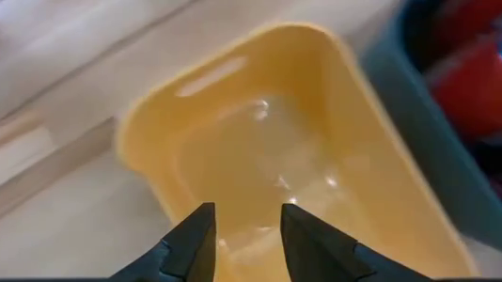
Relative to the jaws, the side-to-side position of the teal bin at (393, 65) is 9.2 centimetres right.
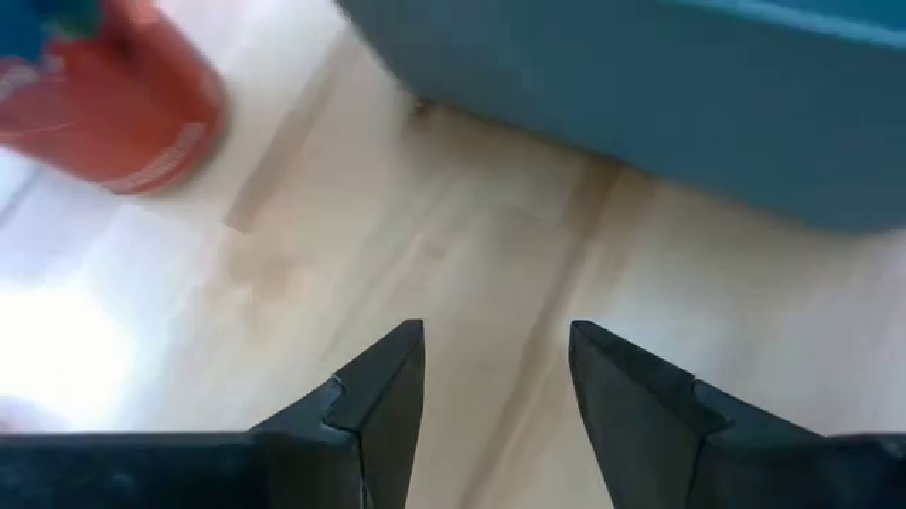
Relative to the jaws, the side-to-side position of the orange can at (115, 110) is 11.1 centimetres left.
